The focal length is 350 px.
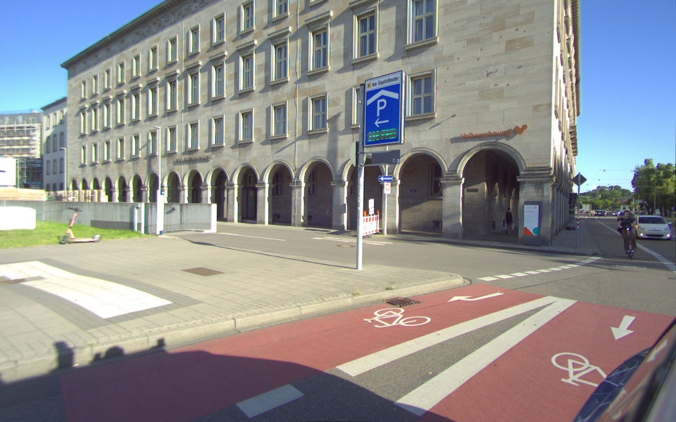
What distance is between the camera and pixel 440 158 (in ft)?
60.0

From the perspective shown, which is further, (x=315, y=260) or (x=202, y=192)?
(x=202, y=192)

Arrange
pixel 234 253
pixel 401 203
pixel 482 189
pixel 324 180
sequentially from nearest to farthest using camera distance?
pixel 234 253 → pixel 482 189 → pixel 401 203 → pixel 324 180

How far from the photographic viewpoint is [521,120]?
1615 centimetres

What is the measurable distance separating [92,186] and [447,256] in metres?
48.2

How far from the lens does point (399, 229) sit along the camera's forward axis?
2002cm

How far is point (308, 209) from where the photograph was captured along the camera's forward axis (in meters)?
28.0

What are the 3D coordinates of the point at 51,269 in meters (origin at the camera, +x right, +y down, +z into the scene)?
(-6.19, 1.32, 7.66)

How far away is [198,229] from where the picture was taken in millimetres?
18832

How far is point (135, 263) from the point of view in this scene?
8232 mm

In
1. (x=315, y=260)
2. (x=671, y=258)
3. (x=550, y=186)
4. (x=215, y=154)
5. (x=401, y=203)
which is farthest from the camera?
(x=215, y=154)

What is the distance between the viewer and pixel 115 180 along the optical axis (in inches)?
1590

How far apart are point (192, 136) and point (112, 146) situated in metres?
15.8

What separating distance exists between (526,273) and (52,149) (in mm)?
77937

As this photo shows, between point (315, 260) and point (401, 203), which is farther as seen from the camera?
point (401, 203)

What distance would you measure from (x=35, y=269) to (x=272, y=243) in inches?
293

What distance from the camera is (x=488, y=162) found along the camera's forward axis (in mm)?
21065

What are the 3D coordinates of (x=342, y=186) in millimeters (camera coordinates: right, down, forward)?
(540, -1253, 21775)

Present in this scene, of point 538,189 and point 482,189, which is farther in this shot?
point 482,189

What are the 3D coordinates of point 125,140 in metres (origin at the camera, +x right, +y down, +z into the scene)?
(-23.21, -7.14, 38.99)

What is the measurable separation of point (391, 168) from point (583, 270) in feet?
38.4

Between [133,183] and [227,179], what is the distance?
16950mm

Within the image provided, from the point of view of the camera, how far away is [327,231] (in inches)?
832
